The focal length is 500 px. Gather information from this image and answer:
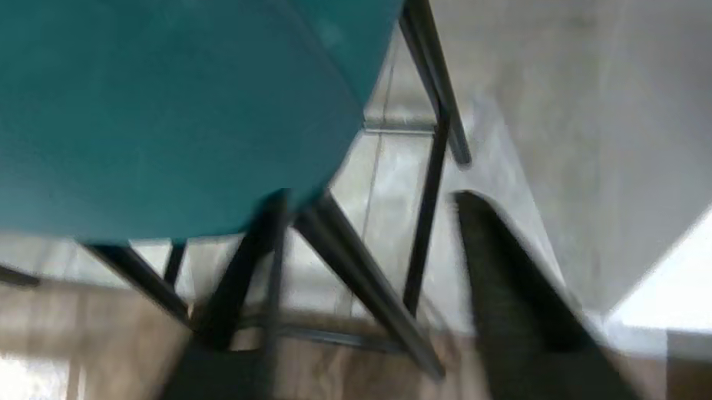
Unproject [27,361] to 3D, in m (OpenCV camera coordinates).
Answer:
(-0.616, 0.302, 0.891)

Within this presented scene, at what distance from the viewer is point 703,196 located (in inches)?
12.85

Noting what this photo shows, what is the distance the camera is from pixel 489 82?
3.062ft

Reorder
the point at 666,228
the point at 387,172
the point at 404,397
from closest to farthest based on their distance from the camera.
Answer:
the point at 666,228 < the point at 404,397 < the point at 387,172

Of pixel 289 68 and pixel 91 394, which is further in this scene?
pixel 91 394

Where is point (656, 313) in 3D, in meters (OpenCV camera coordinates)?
(0.350, 0.133, 0.582)

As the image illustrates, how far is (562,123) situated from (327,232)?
63.4 centimetres

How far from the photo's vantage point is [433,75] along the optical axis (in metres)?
0.629

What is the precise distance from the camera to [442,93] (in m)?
0.658

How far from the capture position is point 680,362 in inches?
25.83

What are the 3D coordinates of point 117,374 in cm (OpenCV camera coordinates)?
(-41.7, 30.5, 84.0)

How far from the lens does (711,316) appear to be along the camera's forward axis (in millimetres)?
566

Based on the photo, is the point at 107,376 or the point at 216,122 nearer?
the point at 216,122

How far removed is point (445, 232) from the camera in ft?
2.710

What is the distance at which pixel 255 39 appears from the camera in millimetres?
161

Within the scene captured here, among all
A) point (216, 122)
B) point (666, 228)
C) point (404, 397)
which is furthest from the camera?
point (404, 397)

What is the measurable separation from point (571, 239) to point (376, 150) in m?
0.364

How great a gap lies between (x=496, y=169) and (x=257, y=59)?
0.734 metres

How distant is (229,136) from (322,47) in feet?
0.167

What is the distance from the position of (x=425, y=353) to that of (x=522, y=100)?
1.667 ft

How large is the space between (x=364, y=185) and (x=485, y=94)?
0.278 meters

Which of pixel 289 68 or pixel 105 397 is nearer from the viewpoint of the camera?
pixel 289 68

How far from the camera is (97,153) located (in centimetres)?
16.8
